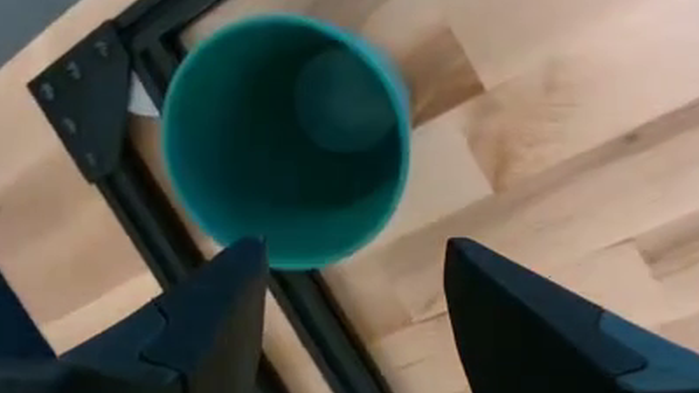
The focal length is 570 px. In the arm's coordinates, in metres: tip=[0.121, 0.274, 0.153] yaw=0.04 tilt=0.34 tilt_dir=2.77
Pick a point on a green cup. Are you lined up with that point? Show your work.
Green cup: pixel (287, 100)
Spot straight below the gripper: (403, 185)
Error right in the picture ≈ -0.067 m
Error up in the picture ≈ 0.015 m
Picture right, in the arm's axes = (cos(yaw), sin(yaw)) = (cos(0.04), sin(0.04)) = (0.999, 0.040)
Picture up, in the arm's axes = (-sin(yaw), cos(yaw)) = (-0.040, 0.999)
Move = error right × picture right + error up × picture up = -0.067 × (0.999, 0.040) + 0.015 × (-0.040, 0.999) = (-0.068, 0.012) m
New position = tip + move = (0.121, 0.274) + (-0.068, 0.012) = (0.053, 0.286) m
Length of the move = √((-0.068)² + 0.012²) = 0.069 m
Lined up (within 0.02 m)? 0.069 ≥ 0.02, so no
